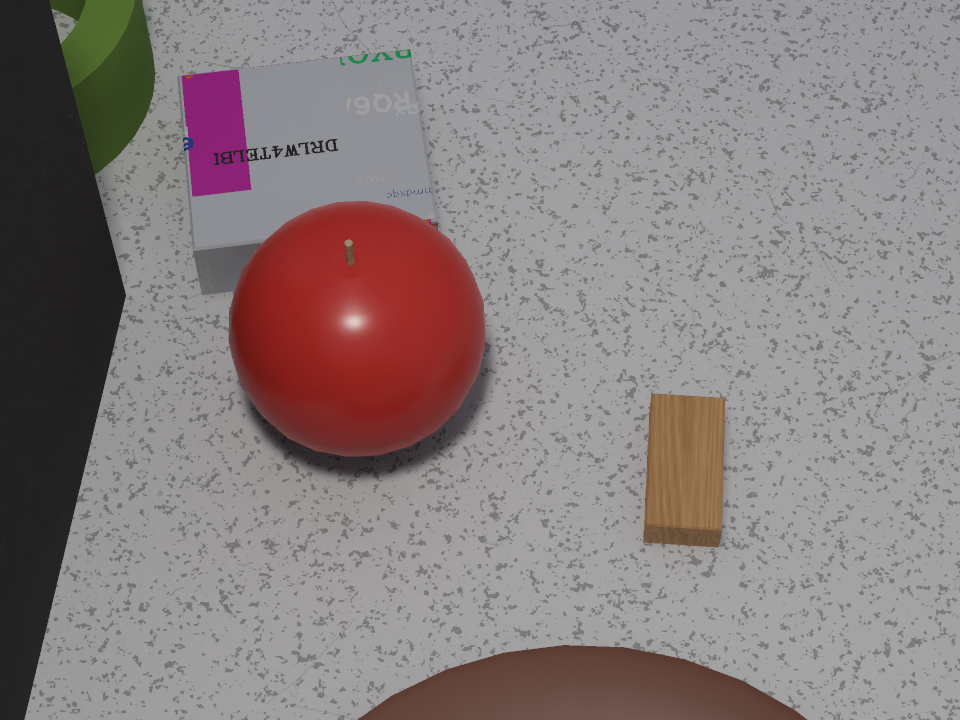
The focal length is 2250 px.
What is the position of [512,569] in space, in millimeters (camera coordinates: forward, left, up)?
(703, -10, -65)

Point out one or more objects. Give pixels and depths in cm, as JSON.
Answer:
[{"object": "block", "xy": [684, 470], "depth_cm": 70.7}]

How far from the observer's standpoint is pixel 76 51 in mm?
753

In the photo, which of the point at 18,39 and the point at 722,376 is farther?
the point at 722,376

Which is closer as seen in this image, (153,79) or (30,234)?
(30,234)

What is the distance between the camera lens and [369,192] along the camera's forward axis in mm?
746

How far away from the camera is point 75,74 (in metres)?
0.748

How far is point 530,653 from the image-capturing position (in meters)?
0.672

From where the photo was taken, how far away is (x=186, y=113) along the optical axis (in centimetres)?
76.4

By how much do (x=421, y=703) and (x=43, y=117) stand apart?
202 millimetres

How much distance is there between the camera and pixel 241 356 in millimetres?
688

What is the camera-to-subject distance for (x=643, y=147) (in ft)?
2.590

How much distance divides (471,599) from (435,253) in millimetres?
108

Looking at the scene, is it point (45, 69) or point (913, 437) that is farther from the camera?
point (913, 437)

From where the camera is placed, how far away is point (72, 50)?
0.753 m

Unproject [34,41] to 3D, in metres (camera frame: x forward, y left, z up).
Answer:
(0.621, 0.123, 0.088)

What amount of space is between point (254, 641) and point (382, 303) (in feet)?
0.370

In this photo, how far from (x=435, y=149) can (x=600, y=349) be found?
0.100 metres
